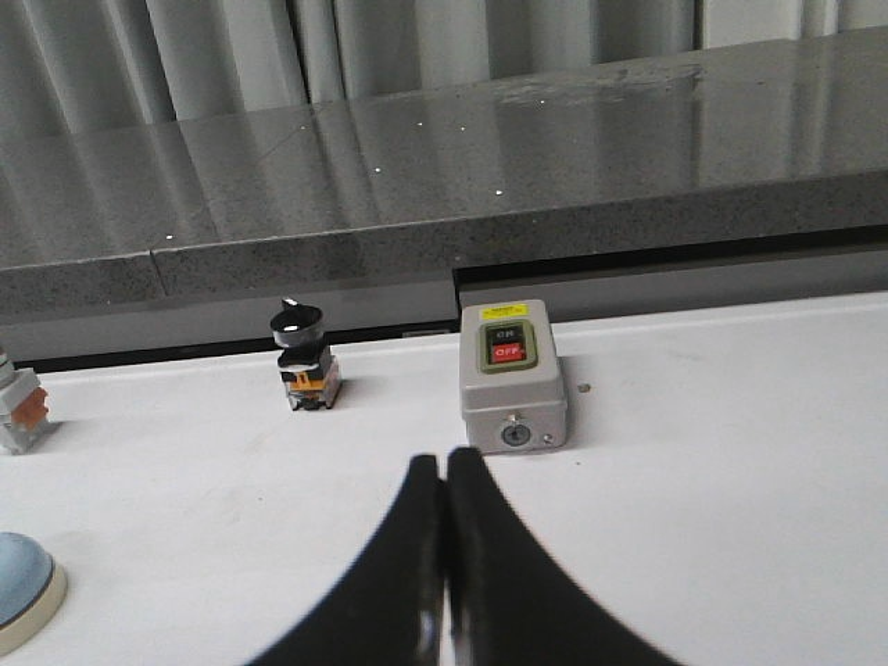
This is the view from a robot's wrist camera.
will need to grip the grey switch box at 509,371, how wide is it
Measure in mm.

55 mm.

